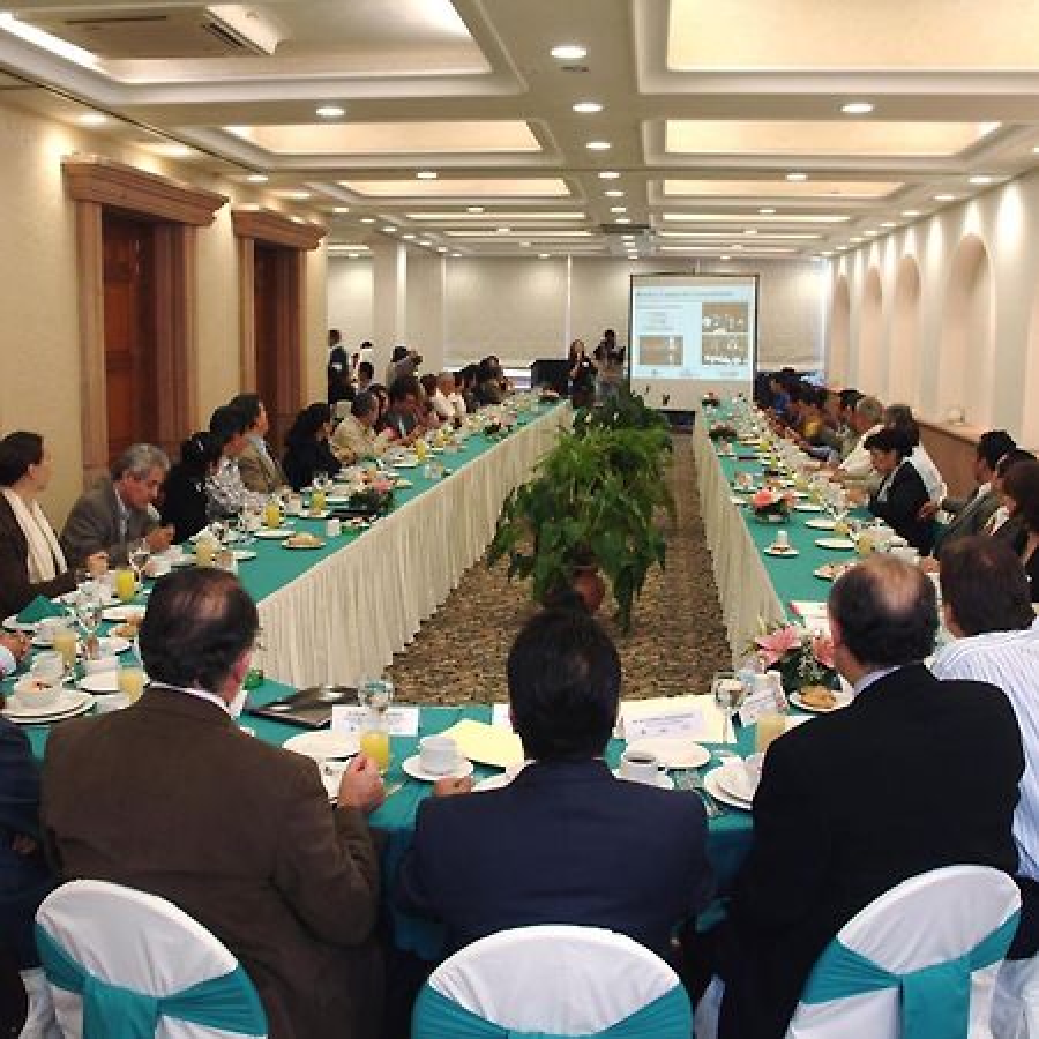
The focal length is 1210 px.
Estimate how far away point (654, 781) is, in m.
2.281
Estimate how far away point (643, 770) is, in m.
2.221
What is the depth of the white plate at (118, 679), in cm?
285.1
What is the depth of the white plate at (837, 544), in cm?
488.3
